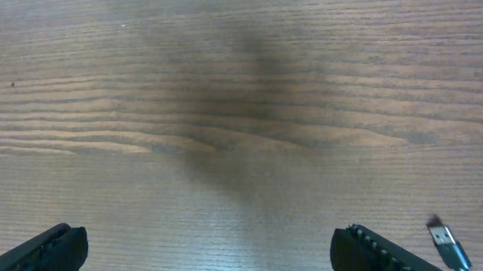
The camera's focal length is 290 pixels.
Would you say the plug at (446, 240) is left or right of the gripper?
right

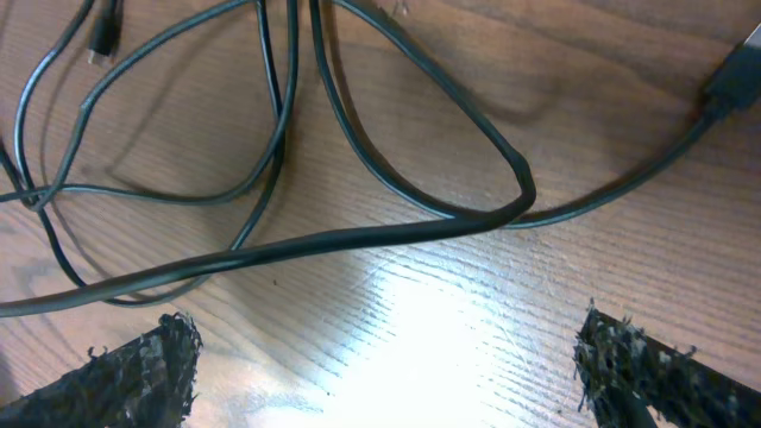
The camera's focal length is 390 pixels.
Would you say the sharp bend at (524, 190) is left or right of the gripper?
right

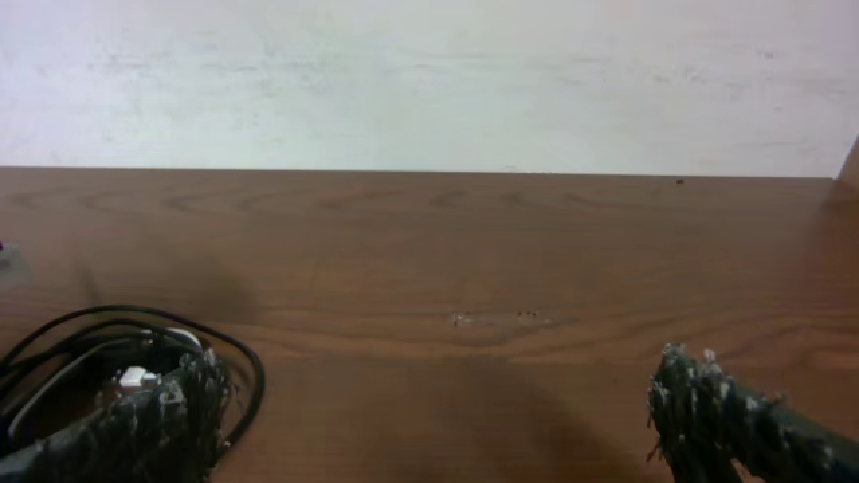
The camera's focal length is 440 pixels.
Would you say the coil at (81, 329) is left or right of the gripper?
left

